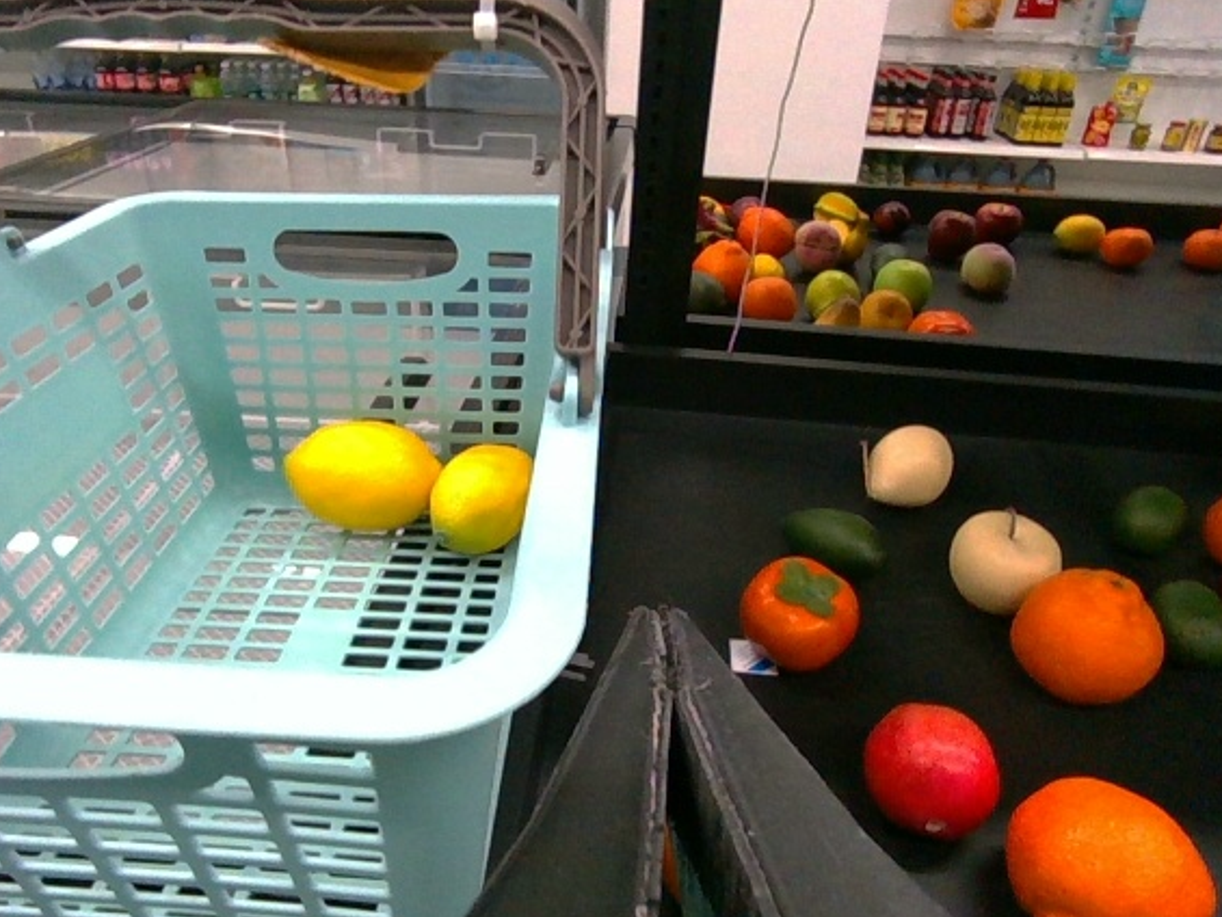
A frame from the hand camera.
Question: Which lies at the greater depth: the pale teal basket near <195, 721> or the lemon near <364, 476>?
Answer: the lemon

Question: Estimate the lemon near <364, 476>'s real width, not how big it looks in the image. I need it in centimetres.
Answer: approximately 7.8 centimetres

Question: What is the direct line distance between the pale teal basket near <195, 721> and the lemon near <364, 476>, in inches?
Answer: approximately 12.5 inches

